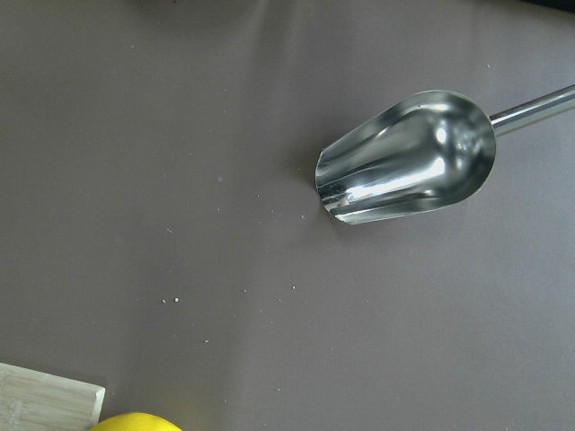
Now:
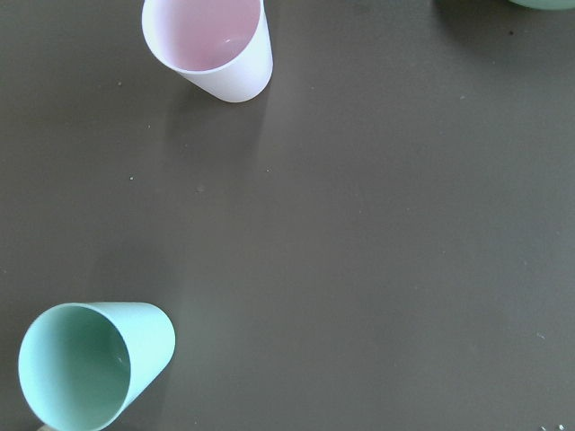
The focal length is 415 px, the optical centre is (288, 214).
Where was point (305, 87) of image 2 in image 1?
[11, 25]
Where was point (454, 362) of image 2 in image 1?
[102, 250]
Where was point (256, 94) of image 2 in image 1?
out of view
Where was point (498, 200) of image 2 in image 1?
[150, 126]
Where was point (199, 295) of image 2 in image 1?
out of view
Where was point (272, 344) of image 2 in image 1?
out of view
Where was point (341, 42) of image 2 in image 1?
out of view
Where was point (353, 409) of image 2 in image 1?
[18, 288]
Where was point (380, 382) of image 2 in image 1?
[42, 266]
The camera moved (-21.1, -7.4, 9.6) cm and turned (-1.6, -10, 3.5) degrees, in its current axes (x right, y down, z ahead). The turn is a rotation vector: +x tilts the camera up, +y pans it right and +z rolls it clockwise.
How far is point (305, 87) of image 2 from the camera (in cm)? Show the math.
Match in image 1: (11, 25)
Lens distortion: small
With the camera's turn undone = (11, 25) rotated by (1.6, 10, -3.5) degrees = (93, 43)
Parallax in x = 93 - 305 = -212 px
Pixels from centre = 93 - 288 = -195 px
Depth = (focal length * move right - pixels from centre * move ahead) / parallax = (415 * (-21.1) - (-195) * 9.6) / (-212) = (-8756.5 - (-1872)) / (-212) = -6884.5 / (-212) = 32.5 cm
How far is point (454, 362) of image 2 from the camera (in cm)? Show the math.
Match in image 1: (102, 250)
Lens distortion: small
With the camera's turn undone = (102, 250) rotated by (1.6, 10, -3.5) degrees = (186, 245)
Parallax in x = 186 - 454 = -268 px
Pixels from centre = 186 - 288 = -102 px
Depth = (focal length * move right - pixels from centre * move ahead) / parallax = (415 * (-21.1) - (-102) * 9.6) / (-268) = (-8756.5 - (-979.2)) / (-268) = -7777.3 / (-268) = 29.0 cm
